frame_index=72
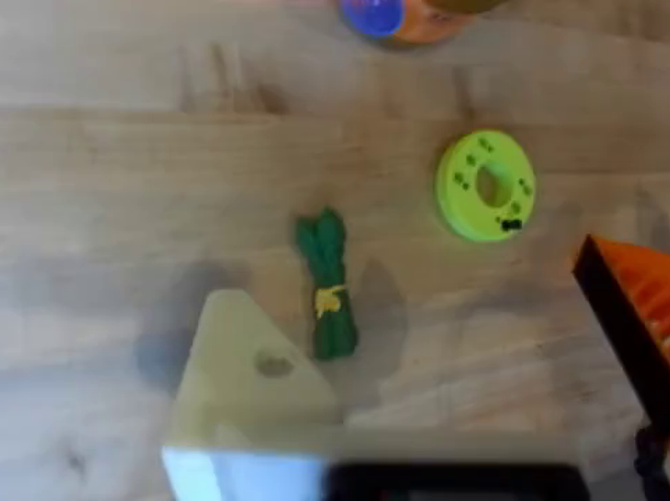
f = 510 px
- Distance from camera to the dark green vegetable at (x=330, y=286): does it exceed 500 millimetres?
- No
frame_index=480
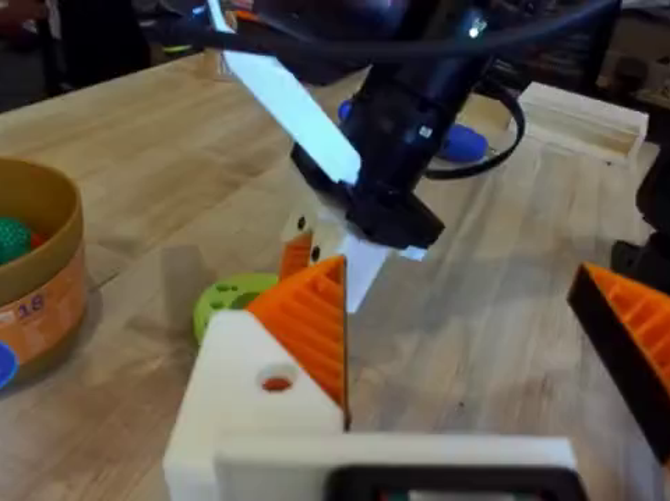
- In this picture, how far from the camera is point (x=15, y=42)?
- Approx. 3174 millimetres
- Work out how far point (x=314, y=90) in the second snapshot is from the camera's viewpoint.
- Approx. 823 millimetres
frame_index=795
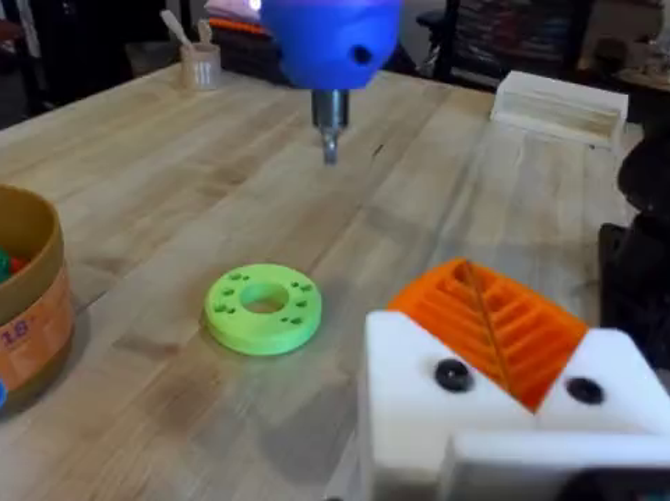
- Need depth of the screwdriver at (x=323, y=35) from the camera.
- Approx. 141 millimetres
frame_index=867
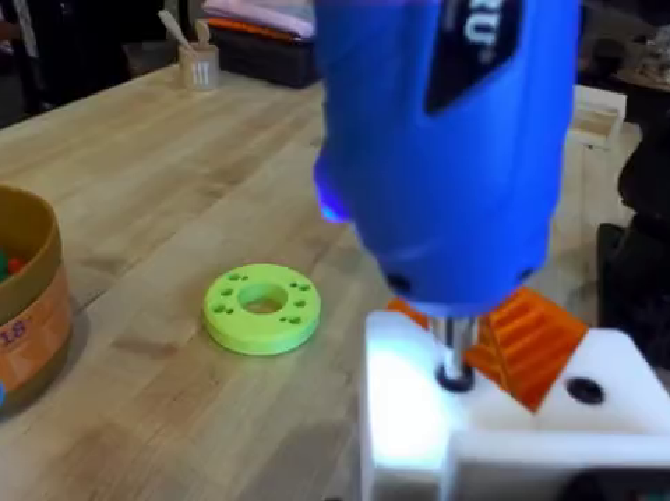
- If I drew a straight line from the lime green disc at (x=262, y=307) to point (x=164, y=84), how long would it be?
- Approx. 551 millimetres
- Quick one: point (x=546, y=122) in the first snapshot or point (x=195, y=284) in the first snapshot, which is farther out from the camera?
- Point (x=546, y=122) in the first snapshot
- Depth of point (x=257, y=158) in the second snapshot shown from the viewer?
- Approx. 606 millimetres
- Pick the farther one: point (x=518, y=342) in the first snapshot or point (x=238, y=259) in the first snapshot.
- Point (x=518, y=342) in the first snapshot
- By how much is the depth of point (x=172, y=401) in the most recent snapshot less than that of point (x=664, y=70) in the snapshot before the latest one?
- 1281 millimetres
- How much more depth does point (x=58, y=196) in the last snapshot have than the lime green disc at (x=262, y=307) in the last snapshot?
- Approx. 118 millimetres
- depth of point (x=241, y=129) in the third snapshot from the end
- Approx. 671 millimetres
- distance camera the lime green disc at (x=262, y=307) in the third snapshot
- Approx. 402 millimetres
